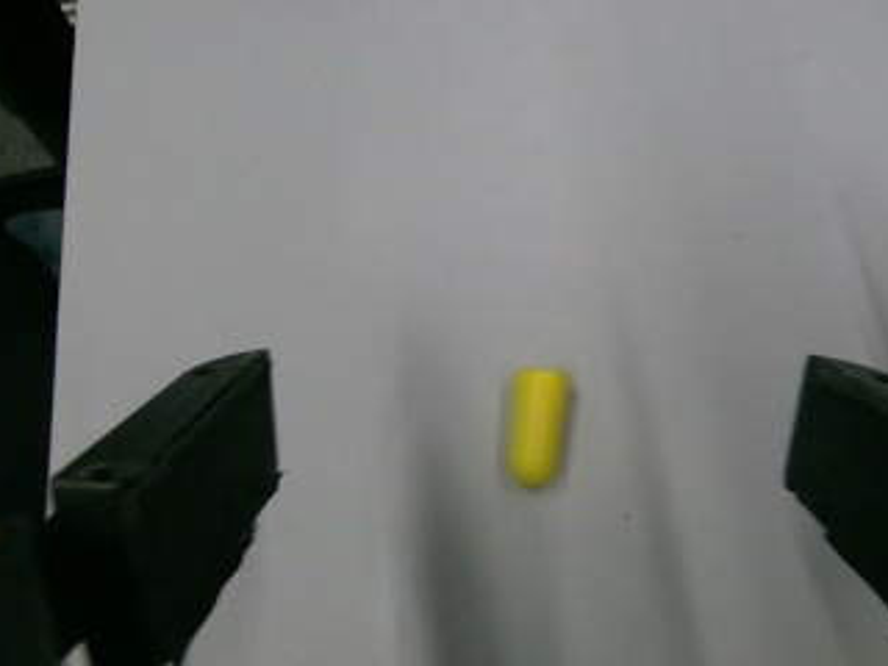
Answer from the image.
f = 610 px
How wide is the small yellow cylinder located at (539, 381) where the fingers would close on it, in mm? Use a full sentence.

To fit around the small yellow cylinder located at (539, 381), the fingers should spread 11 millimetres.

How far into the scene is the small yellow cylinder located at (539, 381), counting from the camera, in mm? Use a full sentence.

The distance from the camera to the small yellow cylinder located at (539, 381) is 130 millimetres.

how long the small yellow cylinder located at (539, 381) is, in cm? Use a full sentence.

The object referred to as the small yellow cylinder located at (539, 381) is roughly 2.5 centimetres long.

